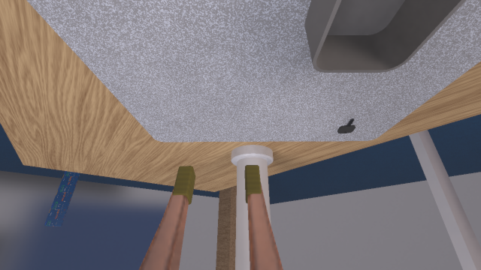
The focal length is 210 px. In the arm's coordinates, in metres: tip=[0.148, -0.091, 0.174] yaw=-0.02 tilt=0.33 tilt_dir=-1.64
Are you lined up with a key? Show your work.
Key: pixel (346, 127)
Where the gripper would land: (227, 6)
Error right in the picture ≈ 0.184 m
Error up in the picture ≈ -0.195 m
Picture right, in the arm's axes = (cos(yaw), sin(yaw)) = (cos(-0.02), sin(-0.02)) = (1.000, -0.020)
Picture up, in the arm's axes = (-sin(yaw), cos(yaw)) = (0.020, 1.000)
Move = error right × picture right + error up × picture up = 0.184 × (1.000, -0.020) + (-0.195) × (0.020, 1.000) = (0.180, -0.199) m
Target = tip + move = (0.148, -0.091) + (0.180, -0.199) = (0.328, -0.290) m
Length of the move = √(0.180² + (-0.199)²) = 0.268 m
Lined up (within 0.02 m)? 0.268 ≥ 0.02, so no
